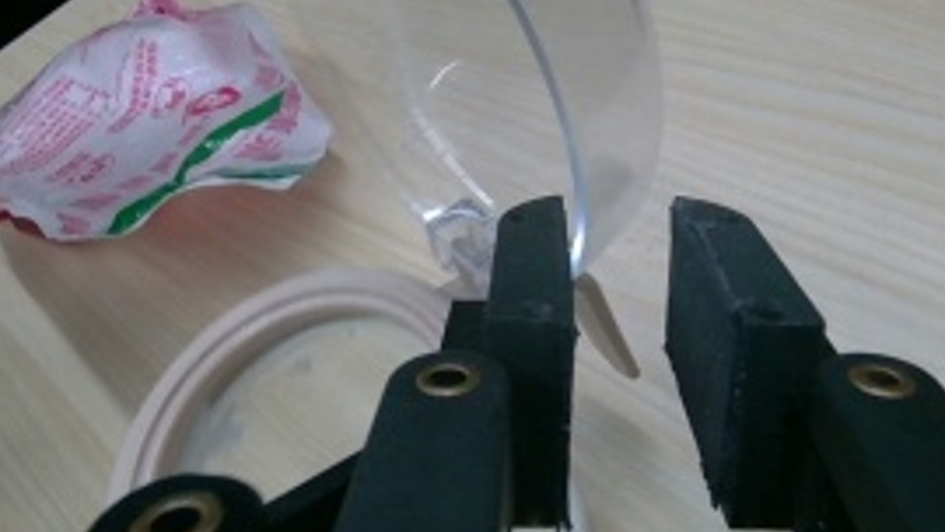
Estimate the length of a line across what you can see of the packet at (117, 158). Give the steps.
Physical size ≈ 12.2 cm
Edges: (29, 218), (278, 49)
Size in the image = √((278 − 29)² + (218 − 49)²) = 301 px
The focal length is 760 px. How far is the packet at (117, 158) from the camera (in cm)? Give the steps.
Distance from the camera = focal length × physical size ÷ size in the image = 760 × 12.2 ÷ 301 = 30.8 cm
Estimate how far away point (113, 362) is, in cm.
28.8
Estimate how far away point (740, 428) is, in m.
0.08
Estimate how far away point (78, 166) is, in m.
0.30
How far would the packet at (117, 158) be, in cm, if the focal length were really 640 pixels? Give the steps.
Distance from the camera = focal length × physical size ÷ size in the image = 640 × 12.2 ÷ 301 = 25.9 cm
